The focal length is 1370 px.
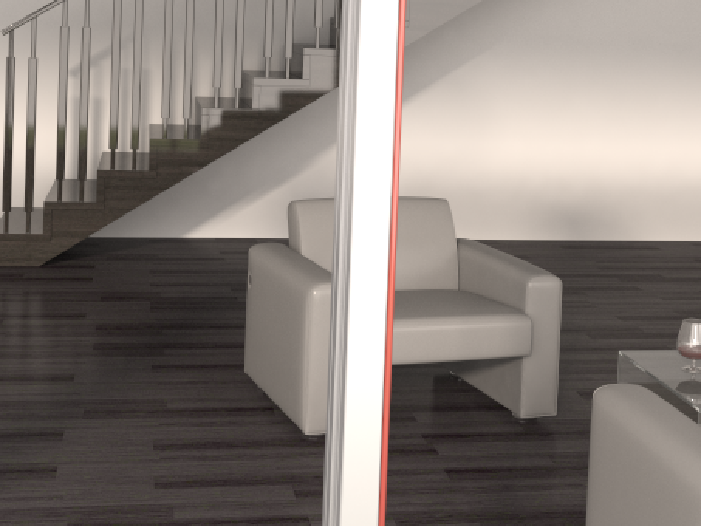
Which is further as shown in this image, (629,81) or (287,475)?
(629,81)

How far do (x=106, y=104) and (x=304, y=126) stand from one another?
4.03ft

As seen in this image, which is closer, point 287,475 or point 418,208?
point 287,475

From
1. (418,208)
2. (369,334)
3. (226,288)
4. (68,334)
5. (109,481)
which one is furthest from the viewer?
(226,288)

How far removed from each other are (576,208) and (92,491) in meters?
5.45

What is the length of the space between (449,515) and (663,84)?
5.59 m

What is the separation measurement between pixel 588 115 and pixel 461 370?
3971 millimetres

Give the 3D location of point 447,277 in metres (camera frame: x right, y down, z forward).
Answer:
(0.38, 0.06, 5.38)

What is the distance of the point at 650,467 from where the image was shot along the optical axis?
3026 mm

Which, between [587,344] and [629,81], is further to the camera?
[629,81]

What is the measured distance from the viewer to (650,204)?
9.13 metres

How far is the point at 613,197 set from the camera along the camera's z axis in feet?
29.8

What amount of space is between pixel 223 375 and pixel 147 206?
3.31 m

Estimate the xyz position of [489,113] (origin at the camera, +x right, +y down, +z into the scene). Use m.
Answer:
(0.91, -0.97, 8.85)

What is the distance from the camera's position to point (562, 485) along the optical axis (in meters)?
4.34

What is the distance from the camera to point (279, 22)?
854 cm

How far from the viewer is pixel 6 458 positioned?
176 inches

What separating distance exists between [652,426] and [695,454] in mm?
216

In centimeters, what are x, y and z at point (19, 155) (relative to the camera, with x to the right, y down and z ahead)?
(-201, -66, 847)

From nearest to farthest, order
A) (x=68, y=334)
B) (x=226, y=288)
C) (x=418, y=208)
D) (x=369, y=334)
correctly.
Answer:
1. (x=369, y=334)
2. (x=418, y=208)
3. (x=68, y=334)
4. (x=226, y=288)

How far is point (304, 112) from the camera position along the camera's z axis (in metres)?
8.67

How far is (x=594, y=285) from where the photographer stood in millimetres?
7560

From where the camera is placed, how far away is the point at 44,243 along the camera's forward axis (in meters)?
7.61
